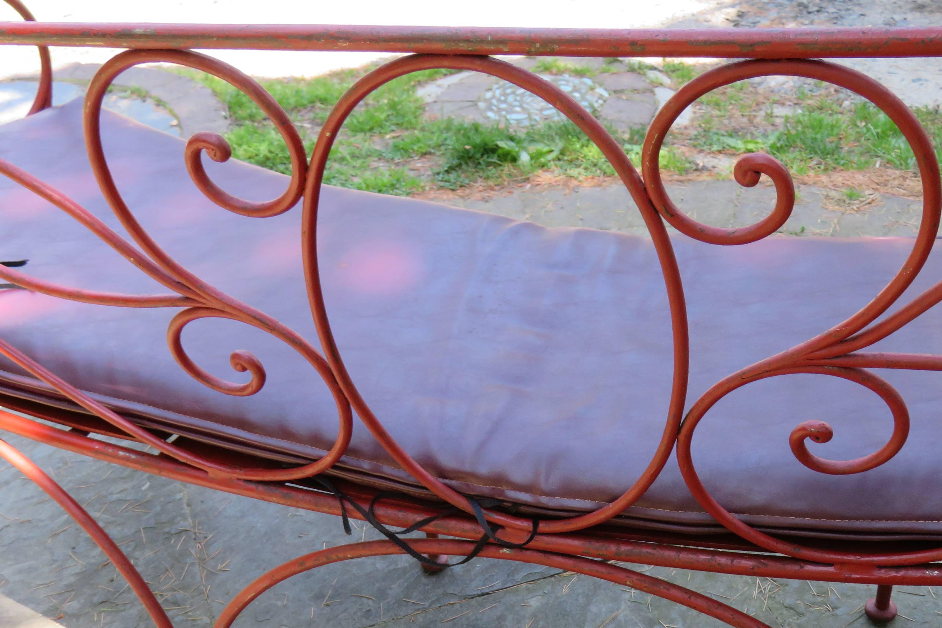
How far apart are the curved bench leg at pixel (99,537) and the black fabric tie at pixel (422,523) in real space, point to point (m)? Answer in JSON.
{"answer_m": 0.40}
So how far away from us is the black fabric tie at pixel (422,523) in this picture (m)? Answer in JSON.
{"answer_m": 1.34}
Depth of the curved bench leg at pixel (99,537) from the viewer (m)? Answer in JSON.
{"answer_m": 1.48}
